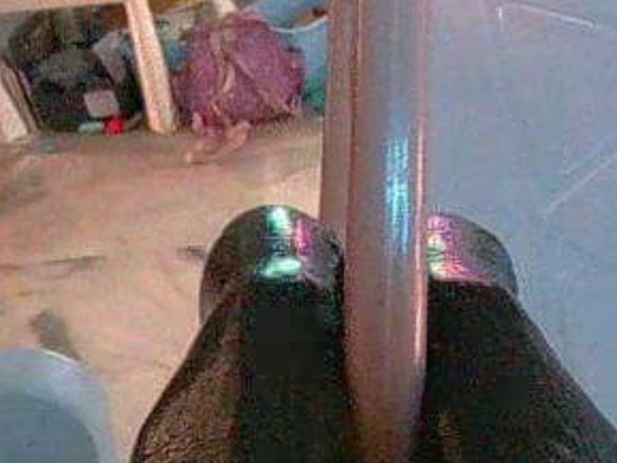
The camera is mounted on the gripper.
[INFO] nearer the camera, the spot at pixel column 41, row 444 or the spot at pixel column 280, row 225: spot at pixel column 280, row 225
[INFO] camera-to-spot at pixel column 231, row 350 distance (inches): 3
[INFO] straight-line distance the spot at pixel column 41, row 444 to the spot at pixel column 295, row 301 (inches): 12
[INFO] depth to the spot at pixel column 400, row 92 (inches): 3
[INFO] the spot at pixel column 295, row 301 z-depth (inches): 3
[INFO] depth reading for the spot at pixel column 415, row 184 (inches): 3
